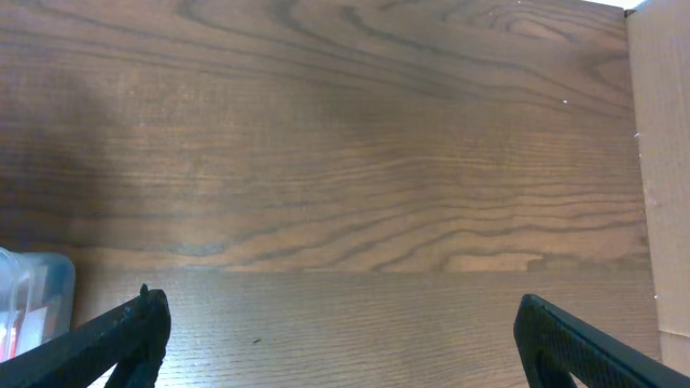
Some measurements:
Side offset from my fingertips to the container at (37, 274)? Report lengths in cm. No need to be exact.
22 left
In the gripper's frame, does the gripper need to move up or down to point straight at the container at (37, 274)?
down
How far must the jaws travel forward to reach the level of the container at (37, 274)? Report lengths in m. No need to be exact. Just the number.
0.13
